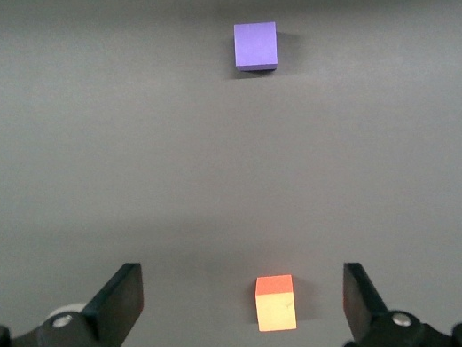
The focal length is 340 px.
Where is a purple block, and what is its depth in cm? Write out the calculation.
Pixel: (254, 39)
Endpoints: (235, 47), (276, 45)
Apparent span = √((276 − 235)² + (47 − 45)²) = 41 px
True span ≈ 6.0 cm
Distance = focal length × true span ÷ apparent span = 340 × 6.0 ÷ 41 = 49.8 cm
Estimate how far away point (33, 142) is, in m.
0.590
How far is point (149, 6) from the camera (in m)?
0.559
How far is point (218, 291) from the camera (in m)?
0.604
